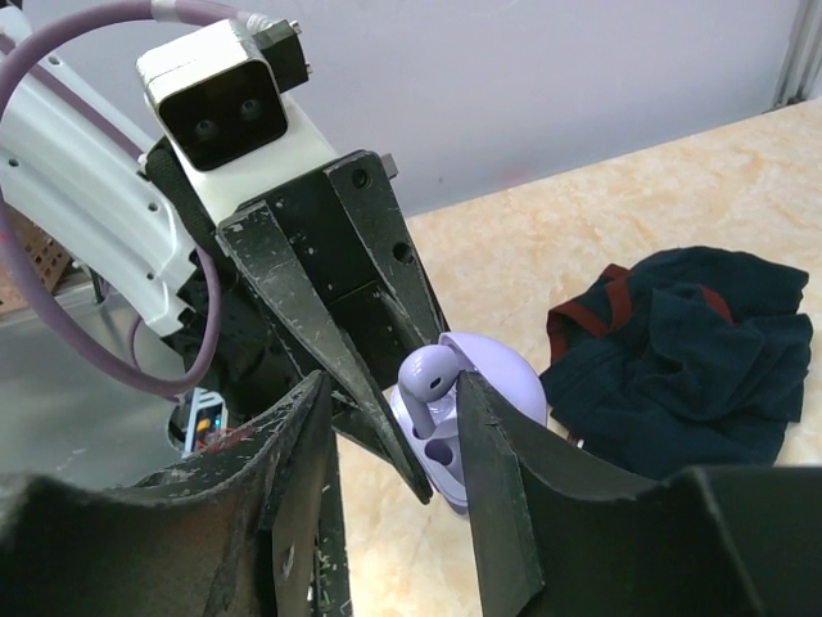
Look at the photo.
Compared with the fingertips, the lavender earbud located at (429, 372) sits off to the side by 9 millimeters right.
The camera sees the lavender earbud located at (429, 372) at a depth of 140 millimeters.
Seen from the wrist camera, the dark cloth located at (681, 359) is offset from the fingertips by 208 millimeters right.
For the fingertips to be even with the dark cloth, the arm must advance 134 millimeters.
